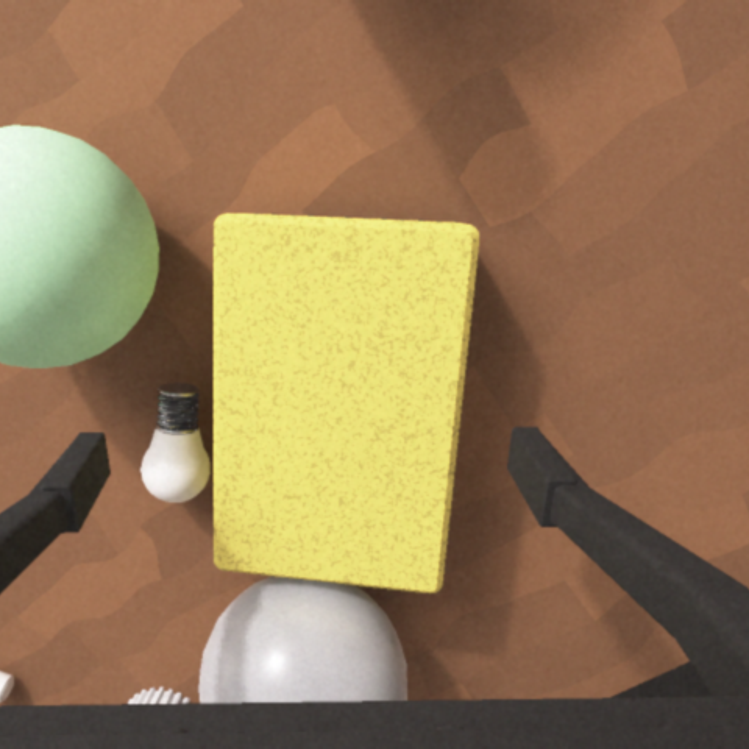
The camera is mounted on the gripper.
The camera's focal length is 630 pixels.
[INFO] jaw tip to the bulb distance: 6 cm.
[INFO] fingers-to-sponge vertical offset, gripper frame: Up: 1 cm.
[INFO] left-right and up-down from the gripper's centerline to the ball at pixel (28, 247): Left: 7 cm, up: 5 cm.
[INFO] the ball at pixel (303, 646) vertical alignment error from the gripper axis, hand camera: Down: 6 cm.
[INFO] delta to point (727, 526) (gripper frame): Right: 14 cm, down: 4 cm, forward: 3 cm.
